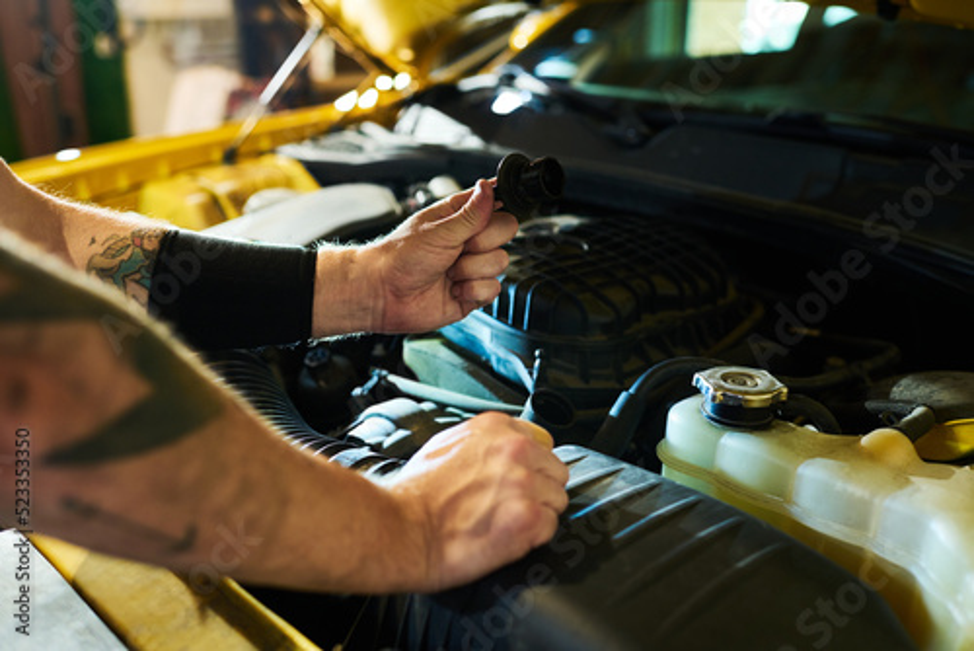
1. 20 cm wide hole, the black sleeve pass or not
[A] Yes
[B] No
[A]
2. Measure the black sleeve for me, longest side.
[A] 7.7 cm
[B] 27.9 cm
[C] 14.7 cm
[C]
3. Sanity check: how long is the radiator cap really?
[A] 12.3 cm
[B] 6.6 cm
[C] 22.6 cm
[B]
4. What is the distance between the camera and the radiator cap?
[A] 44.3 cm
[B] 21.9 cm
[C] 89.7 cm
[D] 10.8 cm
[C]
